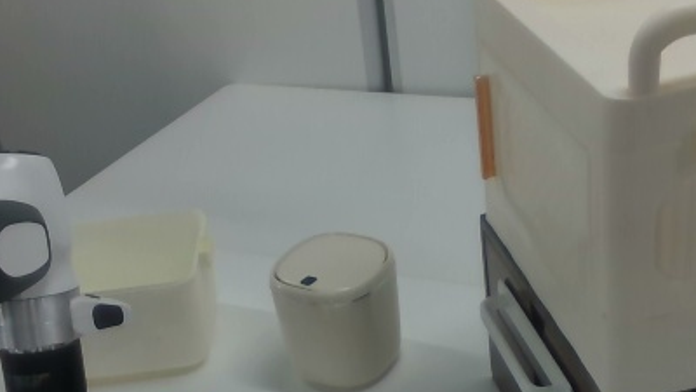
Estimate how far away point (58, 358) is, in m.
0.991
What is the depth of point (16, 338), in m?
0.970
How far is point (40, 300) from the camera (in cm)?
96.7
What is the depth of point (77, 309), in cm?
99.4
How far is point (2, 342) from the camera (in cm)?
97.5
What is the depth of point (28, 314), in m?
0.965
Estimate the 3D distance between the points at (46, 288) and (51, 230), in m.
0.053
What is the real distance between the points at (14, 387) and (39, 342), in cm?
5.4
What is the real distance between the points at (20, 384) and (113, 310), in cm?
11.1
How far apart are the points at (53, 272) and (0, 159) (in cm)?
11.1
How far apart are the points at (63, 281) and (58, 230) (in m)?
0.047
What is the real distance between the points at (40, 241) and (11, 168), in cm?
7.1
